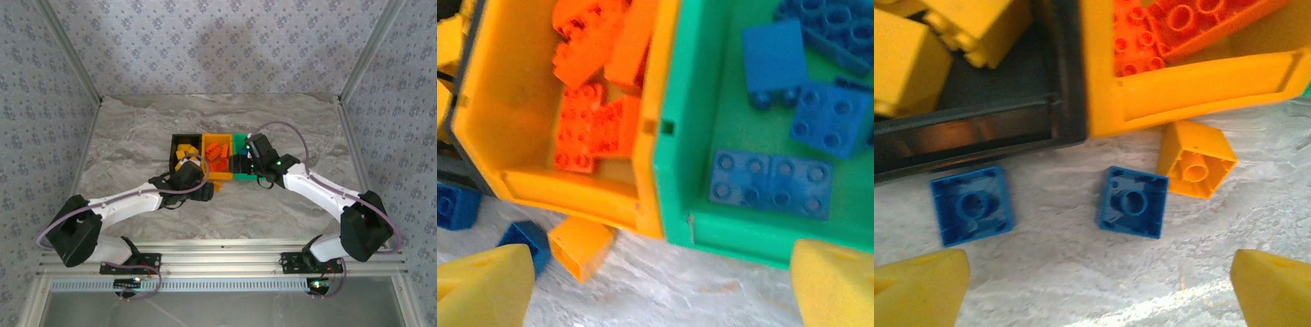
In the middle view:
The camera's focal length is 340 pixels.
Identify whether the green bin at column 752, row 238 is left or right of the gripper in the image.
right

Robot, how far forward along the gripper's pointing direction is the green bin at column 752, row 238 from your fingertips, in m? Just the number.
0.055

